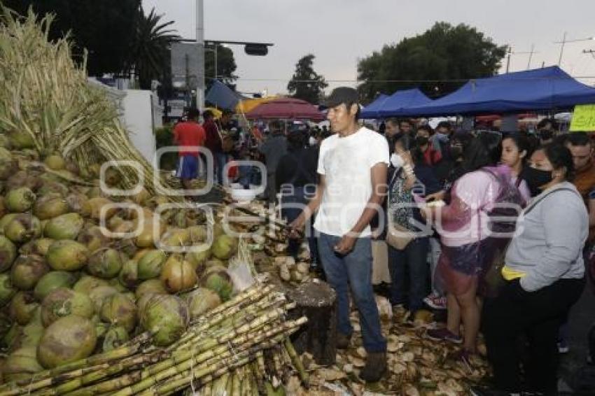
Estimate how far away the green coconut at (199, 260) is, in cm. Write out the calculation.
Opposite edges: (185, 256), (210, 256)
Physical size ≈ 15.5 cm
Size in pixels = 210 - 185 = 25 px
Focal length ≈ 430 px
Depth = focal length · physical size / size in pixels = 430 · 15.5 / 25 = 266.6 cm
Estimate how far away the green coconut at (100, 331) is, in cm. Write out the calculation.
Opposite edges: (98, 321), (98, 339)
Physical size ≈ 9.0 cm
Size in pixels = 339 - 321 = 18 px
Depth = focal length · physical size / size in pixels = 430 · 9.0 / 18 = 215.0 cm
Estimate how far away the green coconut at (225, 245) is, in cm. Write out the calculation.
Opposite edges: (224, 233), (224, 259)
Physical size ≈ 17.1 cm
Size in pixels = 259 - 233 = 26 px
Depth = focal length · physical size / size in pixels = 430 · 17.1 / 26 = 282.8 cm
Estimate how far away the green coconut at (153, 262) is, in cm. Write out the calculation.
Opposite edges: (152, 249), (152, 278)
Physical size ≈ 16.4 cm
Size in pixels = 278 - 249 = 29 px
Depth = focal length · physical size / size in pixels = 430 · 16.4 / 29 = 243.2 cm
